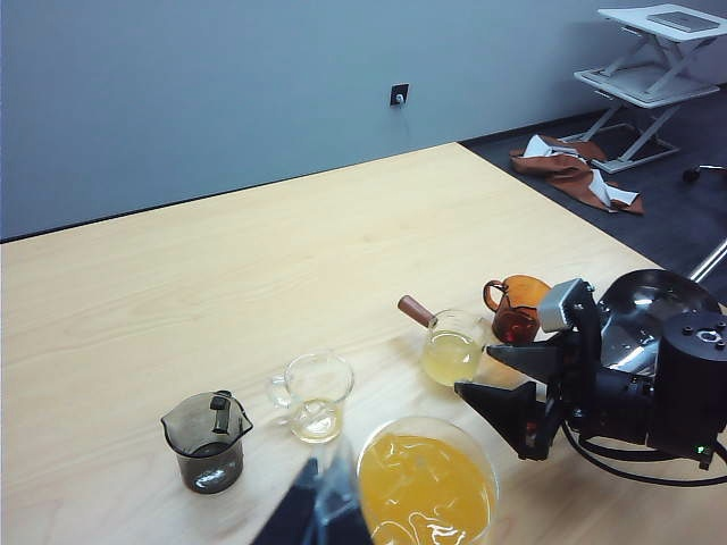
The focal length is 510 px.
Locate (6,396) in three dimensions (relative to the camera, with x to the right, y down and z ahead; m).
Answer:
(-0.333, 0.112, 0.468)

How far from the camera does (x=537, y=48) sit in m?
2.69

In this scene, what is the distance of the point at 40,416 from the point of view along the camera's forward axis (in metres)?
0.46

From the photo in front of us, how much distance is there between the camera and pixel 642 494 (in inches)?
18.04

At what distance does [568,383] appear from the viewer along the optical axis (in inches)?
16.81

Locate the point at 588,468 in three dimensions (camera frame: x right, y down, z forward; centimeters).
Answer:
(19.7, 17.8, 47.4)

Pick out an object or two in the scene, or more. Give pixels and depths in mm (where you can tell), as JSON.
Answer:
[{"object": "amber cup", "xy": [517, 305], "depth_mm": 556}, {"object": "shiny metal bowl", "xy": [660, 313]}, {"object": "goblet", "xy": [427, 483], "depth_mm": 236}]

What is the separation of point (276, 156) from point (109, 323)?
1724 millimetres

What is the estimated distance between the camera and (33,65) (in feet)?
4.81

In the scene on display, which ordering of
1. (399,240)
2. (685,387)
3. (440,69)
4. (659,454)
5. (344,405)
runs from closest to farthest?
(685,387), (659,454), (344,405), (399,240), (440,69)

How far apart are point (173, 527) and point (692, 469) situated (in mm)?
458

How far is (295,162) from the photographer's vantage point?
88.92 inches

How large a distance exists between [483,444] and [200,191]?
1.84m

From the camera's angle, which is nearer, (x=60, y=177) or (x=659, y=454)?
(x=659, y=454)

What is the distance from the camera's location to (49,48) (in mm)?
1468

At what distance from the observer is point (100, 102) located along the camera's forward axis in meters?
1.65

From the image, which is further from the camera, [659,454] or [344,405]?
[344,405]

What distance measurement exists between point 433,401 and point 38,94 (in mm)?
1599
